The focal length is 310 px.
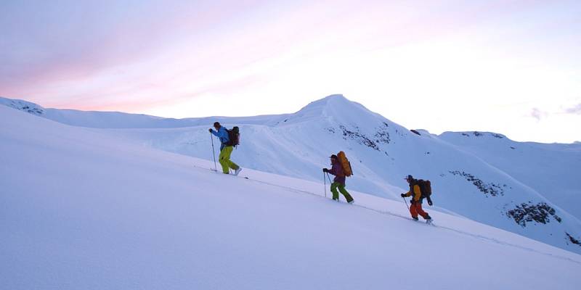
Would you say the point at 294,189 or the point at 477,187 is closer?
the point at 294,189

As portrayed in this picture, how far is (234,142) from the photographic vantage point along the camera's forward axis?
35.9ft

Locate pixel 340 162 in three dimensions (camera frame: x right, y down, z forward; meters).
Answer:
(1.68, 0.59, 10.30)

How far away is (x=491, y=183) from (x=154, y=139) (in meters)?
78.4

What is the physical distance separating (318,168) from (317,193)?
922 inches

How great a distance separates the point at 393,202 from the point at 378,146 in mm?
62038

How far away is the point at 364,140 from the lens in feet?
244

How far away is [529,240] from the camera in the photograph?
13.5 metres

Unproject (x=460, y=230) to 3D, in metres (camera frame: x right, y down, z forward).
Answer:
(5.77, 2.89, 10.47)

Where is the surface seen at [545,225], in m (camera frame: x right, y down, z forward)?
(53.52, 16.87, 64.94)

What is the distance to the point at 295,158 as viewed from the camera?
36.1m

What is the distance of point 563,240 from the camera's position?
6125cm

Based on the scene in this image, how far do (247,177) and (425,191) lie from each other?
238 inches

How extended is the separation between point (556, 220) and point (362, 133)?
148ft

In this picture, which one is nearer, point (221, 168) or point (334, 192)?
point (334, 192)

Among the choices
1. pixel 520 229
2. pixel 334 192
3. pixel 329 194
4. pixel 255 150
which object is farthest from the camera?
pixel 520 229

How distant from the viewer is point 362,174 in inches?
1941

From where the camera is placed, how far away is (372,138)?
255 feet

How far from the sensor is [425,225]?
9.57m

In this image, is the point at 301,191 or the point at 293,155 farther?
the point at 293,155

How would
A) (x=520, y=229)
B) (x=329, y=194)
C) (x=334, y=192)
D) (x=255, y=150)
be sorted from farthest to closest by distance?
(x=520, y=229) → (x=255, y=150) → (x=329, y=194) → (x=334, y=192)

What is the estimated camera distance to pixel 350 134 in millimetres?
72125

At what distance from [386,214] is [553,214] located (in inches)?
3178
